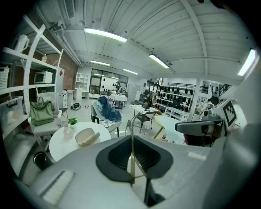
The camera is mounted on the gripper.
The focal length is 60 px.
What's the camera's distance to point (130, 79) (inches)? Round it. The camera is separated from point (130, 79) by 192 inches.
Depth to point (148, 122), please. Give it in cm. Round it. Measured from the camera, point (148, 122) is 234 centimeters away.
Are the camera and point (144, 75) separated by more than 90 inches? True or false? true
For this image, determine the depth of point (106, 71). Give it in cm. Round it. Measured from the camera, point (106, 71) is 448 centimeters away.
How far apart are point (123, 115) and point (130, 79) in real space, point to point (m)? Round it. In the real scene, point (123, 115) and point (130, 79) are separated by 3.44 meters, point to point.
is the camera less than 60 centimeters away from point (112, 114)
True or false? false
